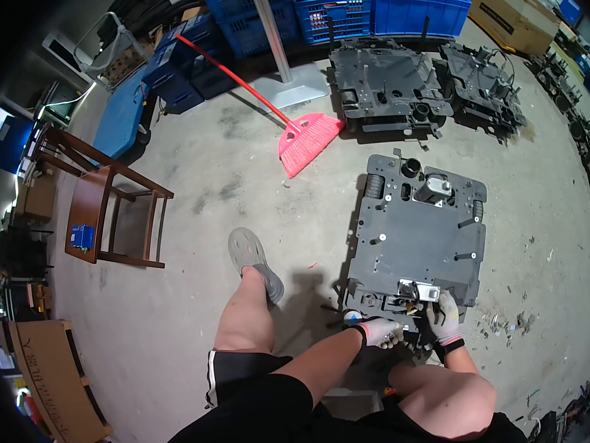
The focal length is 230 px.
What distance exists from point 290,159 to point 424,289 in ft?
2.092

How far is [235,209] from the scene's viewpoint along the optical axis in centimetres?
88.5

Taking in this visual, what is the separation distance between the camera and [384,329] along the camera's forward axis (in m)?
0.495

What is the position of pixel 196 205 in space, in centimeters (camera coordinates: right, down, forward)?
(-43.4, -7.3, 93.4)

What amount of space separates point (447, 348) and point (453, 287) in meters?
0.200

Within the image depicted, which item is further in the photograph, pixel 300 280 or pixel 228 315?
pixel 300 280

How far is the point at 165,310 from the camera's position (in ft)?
2.781

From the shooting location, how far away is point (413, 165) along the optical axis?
617 millimetres

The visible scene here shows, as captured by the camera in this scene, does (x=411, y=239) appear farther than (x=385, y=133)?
No

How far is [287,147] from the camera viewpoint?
0.846 meters

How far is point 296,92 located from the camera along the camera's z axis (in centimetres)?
91.8

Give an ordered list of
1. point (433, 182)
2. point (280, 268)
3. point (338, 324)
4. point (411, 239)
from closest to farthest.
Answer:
point (433, 182), point (411, 239), point (338, 324), point (280, 268)

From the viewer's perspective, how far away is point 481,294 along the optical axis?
619mm

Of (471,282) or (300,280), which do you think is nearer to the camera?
(471,282)

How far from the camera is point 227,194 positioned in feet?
2.993

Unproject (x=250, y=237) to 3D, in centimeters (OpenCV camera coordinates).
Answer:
(-15.9, 5.6, 79.3)

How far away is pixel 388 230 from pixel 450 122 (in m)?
0.658

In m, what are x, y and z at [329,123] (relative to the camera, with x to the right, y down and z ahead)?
(0.127, -0.392, 0.836)

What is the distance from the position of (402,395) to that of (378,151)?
0.819 m

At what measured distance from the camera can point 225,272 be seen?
845 millimetres

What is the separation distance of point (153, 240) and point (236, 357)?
0.909 metres

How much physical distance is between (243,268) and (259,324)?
13.05 inches

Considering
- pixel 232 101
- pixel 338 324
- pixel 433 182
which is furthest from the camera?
pixel 232 101
